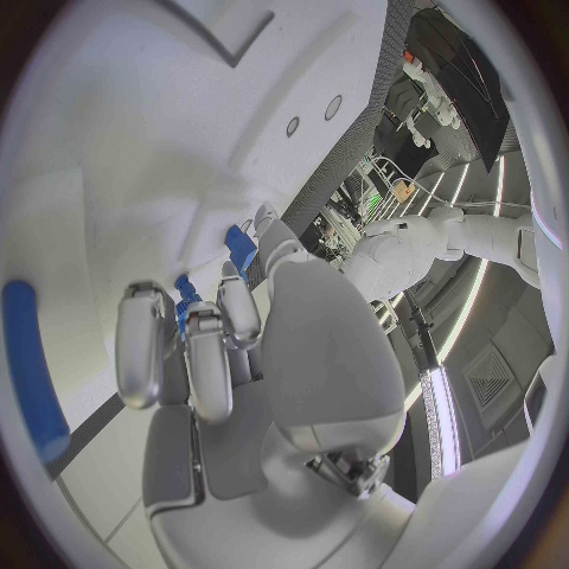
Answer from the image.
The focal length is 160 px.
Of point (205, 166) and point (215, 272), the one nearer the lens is point (205, 166).
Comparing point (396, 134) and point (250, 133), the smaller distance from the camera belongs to point (250, 133).
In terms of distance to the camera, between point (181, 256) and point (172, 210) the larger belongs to point (181, 256).
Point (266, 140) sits 9 cm from the camera.
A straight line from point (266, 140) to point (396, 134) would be 356 cm long.
